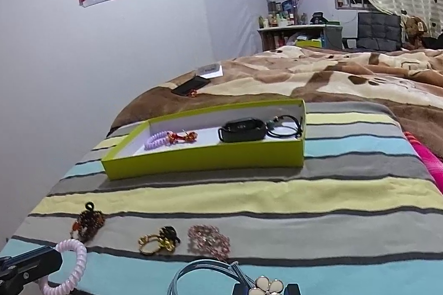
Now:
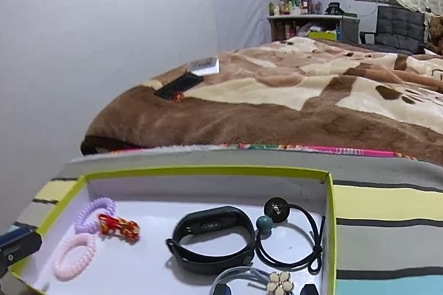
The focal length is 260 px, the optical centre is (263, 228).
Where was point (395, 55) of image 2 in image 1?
[369, 54]
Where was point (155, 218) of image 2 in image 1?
[204, 133]
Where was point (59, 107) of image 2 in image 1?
[76, 111]
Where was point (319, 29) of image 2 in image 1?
[305, 38]
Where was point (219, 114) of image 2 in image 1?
[228, 100]
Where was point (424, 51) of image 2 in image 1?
[400, 49]
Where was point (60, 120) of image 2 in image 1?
[77, 123]
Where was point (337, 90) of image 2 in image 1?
[318, 81]
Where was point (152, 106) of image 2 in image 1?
[172, 100]
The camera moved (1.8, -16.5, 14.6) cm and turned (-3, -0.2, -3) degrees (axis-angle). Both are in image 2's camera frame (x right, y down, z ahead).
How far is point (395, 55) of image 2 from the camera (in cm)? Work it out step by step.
Match in image 1: (369, 54)
Lens distortion: too large to triangulate
Depth ≈ 83.3 cm
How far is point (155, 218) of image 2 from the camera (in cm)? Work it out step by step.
Match in image 1: (204, 133)
Lens distortion: too large to triangulate
Depth ≈ 23.2 cm
